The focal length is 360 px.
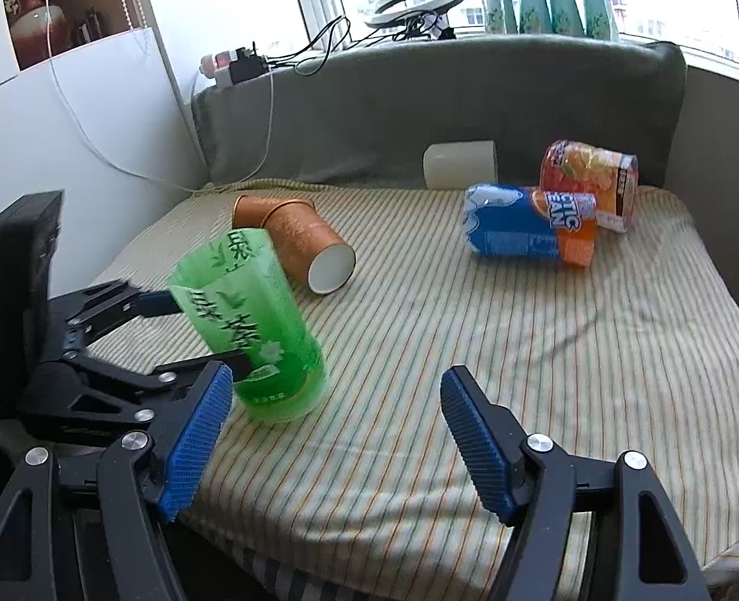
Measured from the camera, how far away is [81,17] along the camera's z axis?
1.340 ft

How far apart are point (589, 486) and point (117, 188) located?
0.719 meters

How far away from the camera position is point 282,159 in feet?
1.887

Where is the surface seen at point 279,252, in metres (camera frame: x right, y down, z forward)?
(-0.083, -0.044, 0.326)

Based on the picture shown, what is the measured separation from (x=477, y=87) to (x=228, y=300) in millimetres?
417

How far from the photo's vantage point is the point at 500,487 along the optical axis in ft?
0.231

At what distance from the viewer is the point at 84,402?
12.0cm

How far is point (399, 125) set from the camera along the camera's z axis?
1.536 ft

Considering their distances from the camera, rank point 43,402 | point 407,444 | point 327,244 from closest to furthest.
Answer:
point 43,402, point 407,444, point 327,244

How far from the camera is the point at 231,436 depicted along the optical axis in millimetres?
224

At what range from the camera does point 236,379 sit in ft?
0.593

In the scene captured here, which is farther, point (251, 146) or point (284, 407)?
point (251, 146)

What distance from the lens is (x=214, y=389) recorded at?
99 millimetres

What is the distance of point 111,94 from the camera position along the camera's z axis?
0.449 meters

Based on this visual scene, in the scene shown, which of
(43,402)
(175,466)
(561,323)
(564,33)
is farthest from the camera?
(564,33)

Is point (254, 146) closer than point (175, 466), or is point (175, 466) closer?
point (175, 466)

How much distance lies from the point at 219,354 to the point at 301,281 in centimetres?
15.3

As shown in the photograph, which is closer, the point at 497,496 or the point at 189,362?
the point at 497,496

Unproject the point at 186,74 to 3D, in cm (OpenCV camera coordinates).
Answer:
(-37.5, -47.2, 57.9)

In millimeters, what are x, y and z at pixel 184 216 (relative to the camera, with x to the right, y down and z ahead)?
(-321, -145, 562)

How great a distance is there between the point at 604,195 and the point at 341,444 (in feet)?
0.994

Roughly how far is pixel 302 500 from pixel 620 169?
0.361 metres

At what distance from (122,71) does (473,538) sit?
0.802 m
